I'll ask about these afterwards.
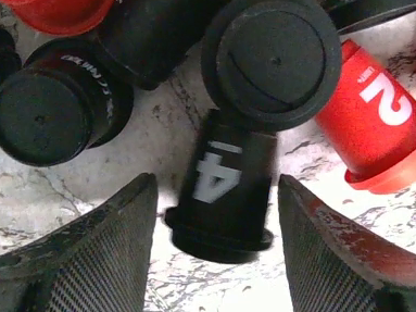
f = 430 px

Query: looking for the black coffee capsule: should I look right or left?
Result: left
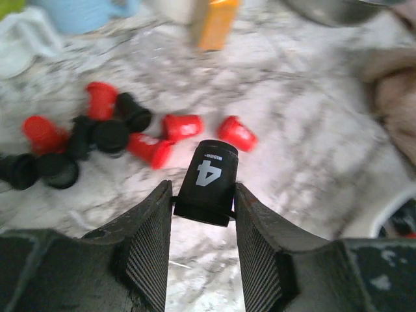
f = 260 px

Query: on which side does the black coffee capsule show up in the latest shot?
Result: left
